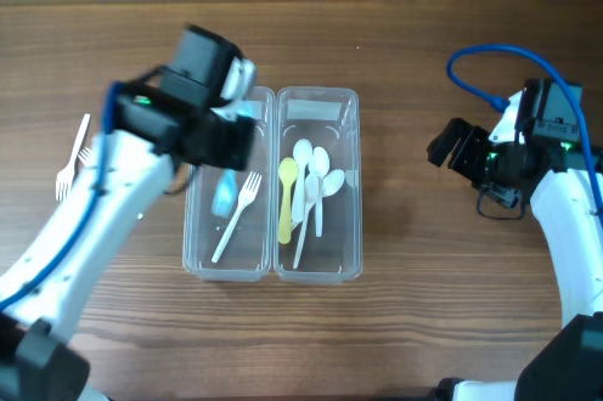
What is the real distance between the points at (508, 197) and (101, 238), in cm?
56.0
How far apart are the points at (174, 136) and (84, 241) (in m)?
0.116
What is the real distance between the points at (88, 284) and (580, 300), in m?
0.404
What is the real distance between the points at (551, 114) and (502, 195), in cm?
15.8
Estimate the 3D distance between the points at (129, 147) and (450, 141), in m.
0.467
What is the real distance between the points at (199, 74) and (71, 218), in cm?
19.1
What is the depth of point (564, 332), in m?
0.435
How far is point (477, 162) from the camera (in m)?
0.725
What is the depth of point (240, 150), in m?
0.651
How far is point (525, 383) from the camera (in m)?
0.483
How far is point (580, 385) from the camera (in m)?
0.424
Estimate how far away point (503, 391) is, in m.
0.567
